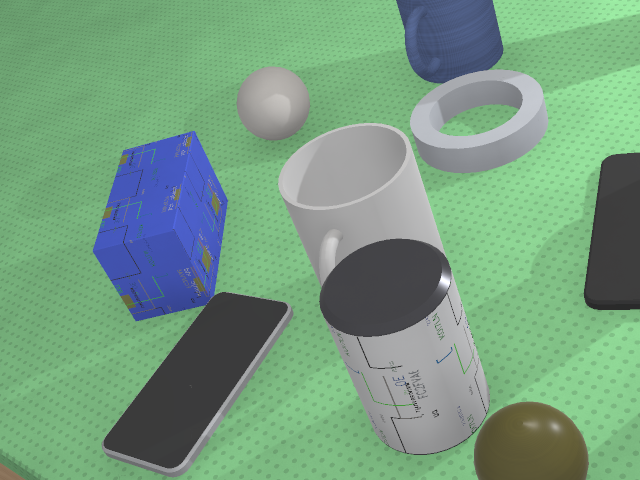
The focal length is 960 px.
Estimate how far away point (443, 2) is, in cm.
80.6
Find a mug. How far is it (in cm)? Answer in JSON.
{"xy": [450, 37], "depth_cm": 82.7}
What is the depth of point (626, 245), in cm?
62.5
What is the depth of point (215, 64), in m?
1.035
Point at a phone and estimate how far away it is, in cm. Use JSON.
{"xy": [197, 383], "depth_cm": 65.5}
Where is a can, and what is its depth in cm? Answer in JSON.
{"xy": [407, 345], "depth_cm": 49.9}
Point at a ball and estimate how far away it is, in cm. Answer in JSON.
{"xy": [273, 103], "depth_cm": 83.0}
